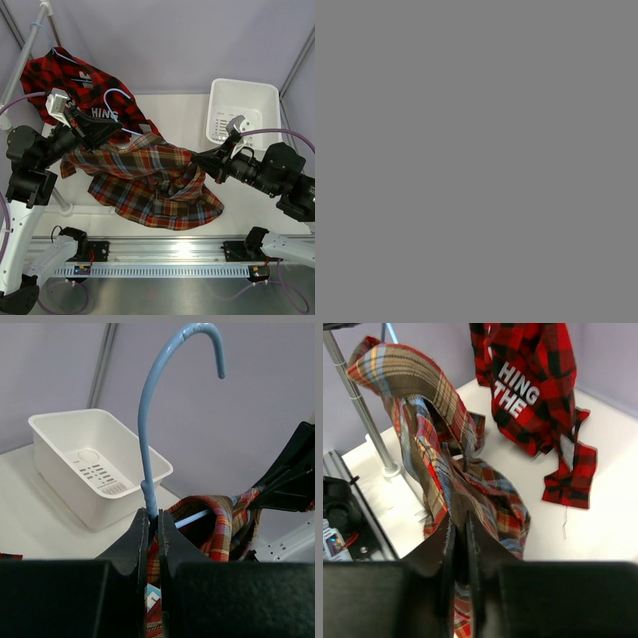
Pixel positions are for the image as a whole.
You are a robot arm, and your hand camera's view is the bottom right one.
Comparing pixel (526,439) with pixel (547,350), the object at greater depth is pixel (526,439).
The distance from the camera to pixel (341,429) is 770 mm.
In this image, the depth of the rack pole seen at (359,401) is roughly 504 mm.
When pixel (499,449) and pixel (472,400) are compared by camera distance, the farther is pixel (472,400).
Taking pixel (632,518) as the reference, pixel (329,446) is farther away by 219 mm.
